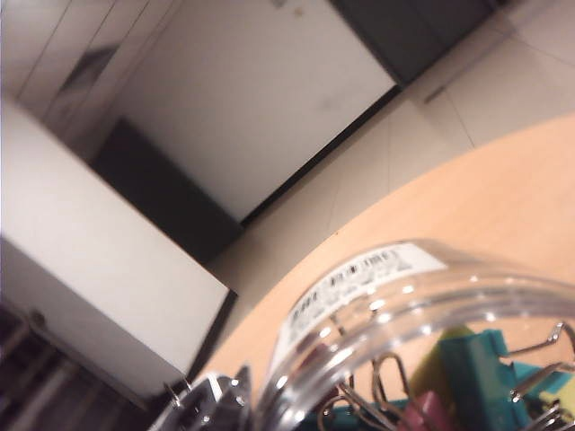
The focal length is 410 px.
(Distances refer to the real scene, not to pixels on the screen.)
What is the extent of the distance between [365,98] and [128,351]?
364.7 cm

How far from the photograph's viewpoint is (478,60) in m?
3.55

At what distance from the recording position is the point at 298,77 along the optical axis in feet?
15.75

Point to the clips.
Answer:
(466, 368)

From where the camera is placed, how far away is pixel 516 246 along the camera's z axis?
0.30 metres

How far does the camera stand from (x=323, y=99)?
4894 mm

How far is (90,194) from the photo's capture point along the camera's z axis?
327.8 cm

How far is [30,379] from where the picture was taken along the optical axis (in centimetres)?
277.6

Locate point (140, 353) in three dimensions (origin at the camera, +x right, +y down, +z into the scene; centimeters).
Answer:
(-114.0, 101.1, 302.5)

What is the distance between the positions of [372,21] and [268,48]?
119.3 cm

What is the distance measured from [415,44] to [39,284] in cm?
427.6

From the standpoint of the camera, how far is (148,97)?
4.97 meters

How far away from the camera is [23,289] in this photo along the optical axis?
290.5 centimetres

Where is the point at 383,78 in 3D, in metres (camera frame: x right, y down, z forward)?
(1.020, -1.599, 4.735)

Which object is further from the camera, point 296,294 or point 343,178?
point 343,178

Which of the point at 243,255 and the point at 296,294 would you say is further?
the point at 243,255

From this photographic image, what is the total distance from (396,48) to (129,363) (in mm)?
4113

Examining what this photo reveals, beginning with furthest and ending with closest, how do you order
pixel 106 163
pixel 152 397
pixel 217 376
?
1. pixel 106 163
2. pixel 152 397
3. pixel 217 376
